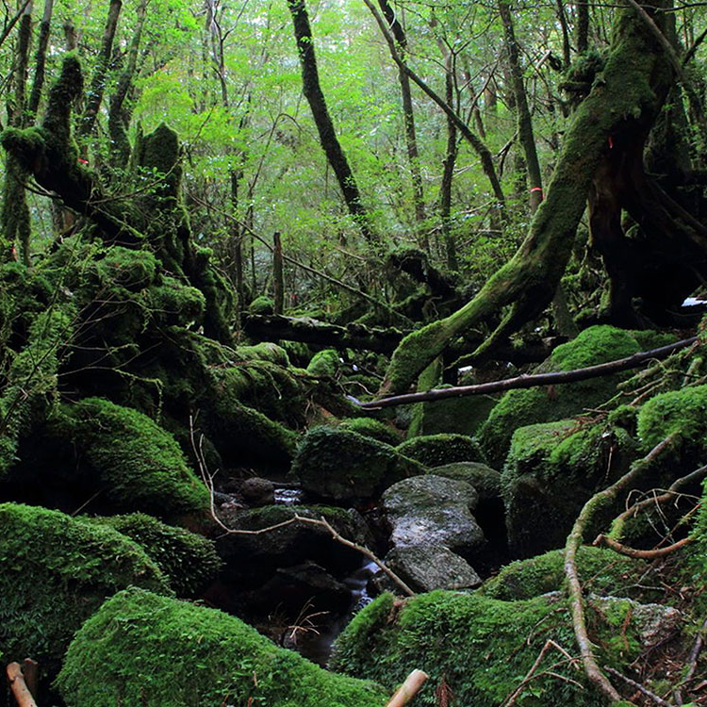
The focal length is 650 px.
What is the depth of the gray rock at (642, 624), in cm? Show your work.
Edges: (589, 606), (681, 623)
True span ≈ 37.2 cm
Span in the image = √((681 − 589)² + (623 − 606)²) = 94 px
Depth = focal length × true span ÷ span in the image = 650 × 37.2 ÷ 94 = 257.2 cm
